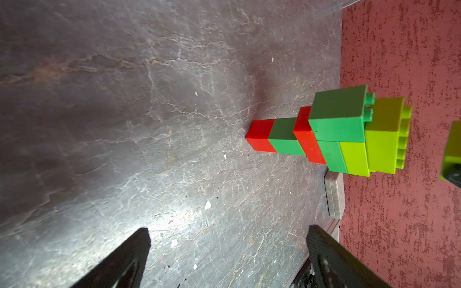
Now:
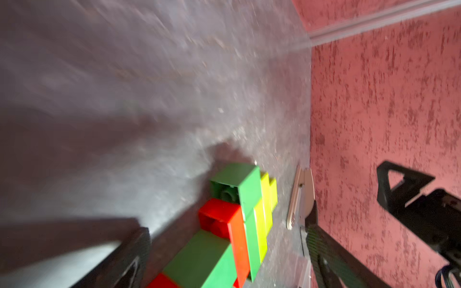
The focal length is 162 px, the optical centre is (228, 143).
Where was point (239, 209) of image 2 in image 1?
moved
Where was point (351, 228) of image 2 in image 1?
[387, 194]
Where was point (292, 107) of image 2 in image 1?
[314, 46]
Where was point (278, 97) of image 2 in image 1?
[298, 23]
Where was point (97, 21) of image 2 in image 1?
out of view
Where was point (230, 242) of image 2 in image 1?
moved
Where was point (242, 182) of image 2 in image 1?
moved
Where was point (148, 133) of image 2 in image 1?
out of view
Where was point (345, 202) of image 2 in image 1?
hidden
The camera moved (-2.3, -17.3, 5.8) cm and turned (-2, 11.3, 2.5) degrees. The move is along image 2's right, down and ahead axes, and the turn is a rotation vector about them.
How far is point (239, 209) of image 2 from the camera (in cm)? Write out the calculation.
Match in image 1: it moved, so can't triangulate
Depth ≈ 12.9 cm
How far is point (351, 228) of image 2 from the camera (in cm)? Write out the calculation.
Match in image 1: (387, 194)
Lens distortion: small, but non-square pixels can throw off triangulation
Depth ≈ 59.4 cm
